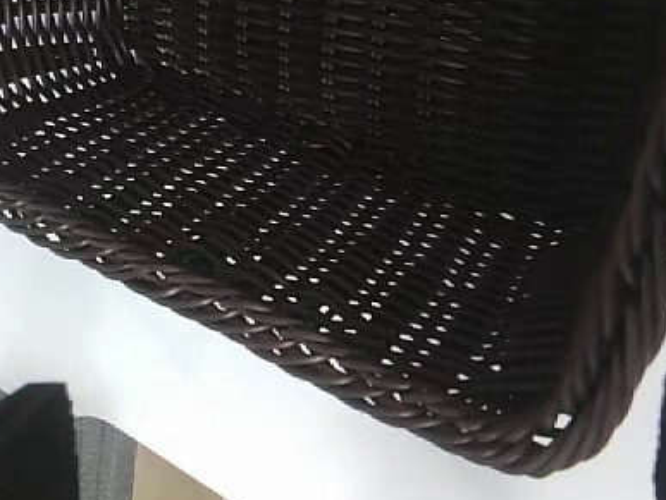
please estimate depth for the surface at (133, 317)
(Unit: m) 0.429 m.
Which one is farther, camera-wise: the surface at (510, 0) or the surface at (363, 425)? The surface at (363, 425).
How far back from the lens is the surface at (634, 451), in m? 0.310 m.
